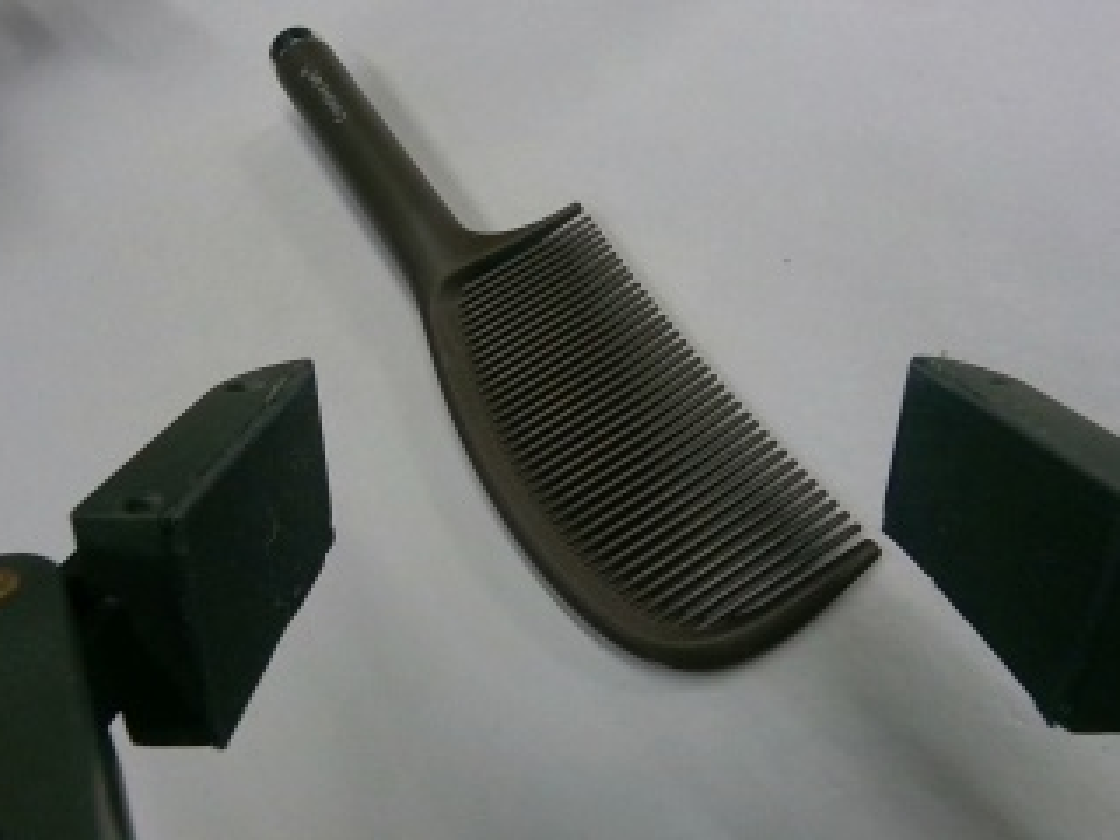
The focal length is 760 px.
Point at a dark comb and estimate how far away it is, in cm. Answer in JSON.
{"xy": [687, 537], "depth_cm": 14.4}
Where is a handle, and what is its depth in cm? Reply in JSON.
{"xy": [435, 246], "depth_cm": 18.3}
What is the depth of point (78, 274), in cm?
23.9
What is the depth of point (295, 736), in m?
0.147
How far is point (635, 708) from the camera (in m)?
0.132
